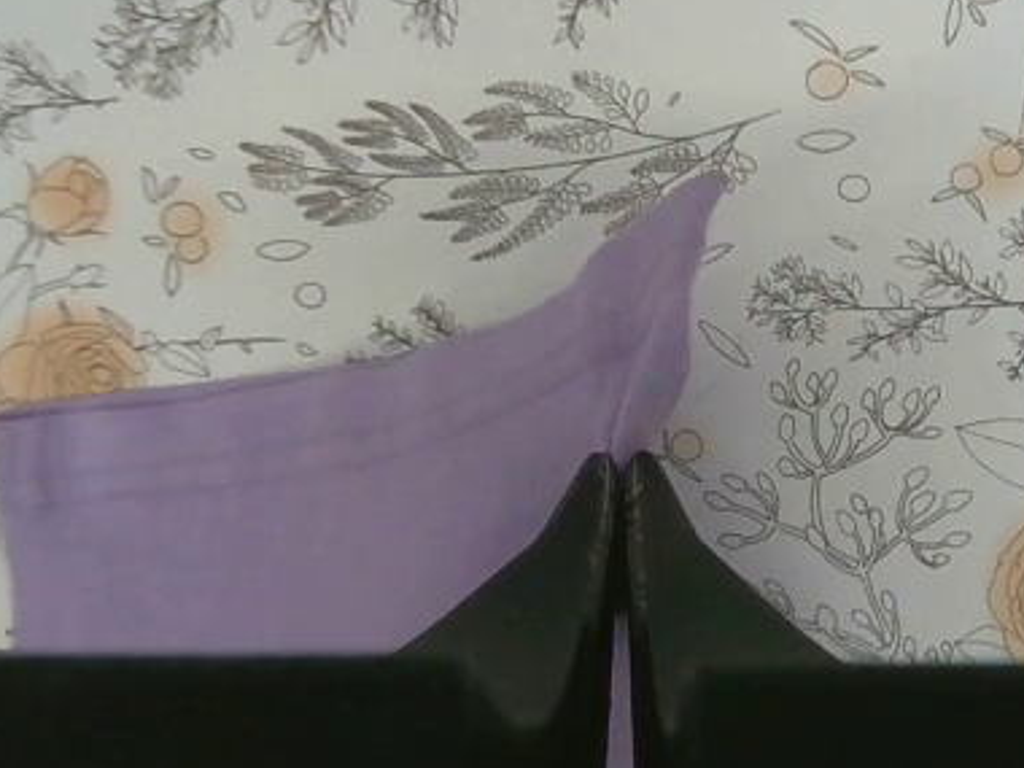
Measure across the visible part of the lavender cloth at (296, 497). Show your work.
True size ≈ 15.9 cm
Edges: (14, 593), (686, 367)
Apparent size = √((686 − 14)² + (593 − 367)²) = 709 px
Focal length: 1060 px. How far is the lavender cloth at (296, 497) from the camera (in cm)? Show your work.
Distance = focal length × true size / apparent size = 1060 × 15.9 / 709 = 23.8 cm
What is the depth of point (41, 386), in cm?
23.2
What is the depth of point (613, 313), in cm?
22.3
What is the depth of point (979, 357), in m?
0.220
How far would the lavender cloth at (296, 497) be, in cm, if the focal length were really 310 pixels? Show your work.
Distance = focal length × true size / apparent size = 310 × 15.9 / 709 = 7.0 cm
